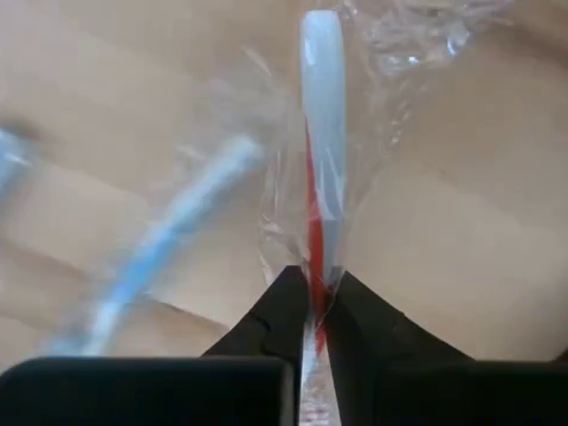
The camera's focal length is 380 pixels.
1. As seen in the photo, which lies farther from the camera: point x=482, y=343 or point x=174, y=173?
Point x=482, y=343
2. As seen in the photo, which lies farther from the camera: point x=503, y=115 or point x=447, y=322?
Point x=447, y=322
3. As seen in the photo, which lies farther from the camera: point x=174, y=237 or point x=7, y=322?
Point x=7, y=322
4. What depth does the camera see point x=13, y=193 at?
Approximately 0.141 meters
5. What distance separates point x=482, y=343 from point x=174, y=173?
Approximately 0.138 meters
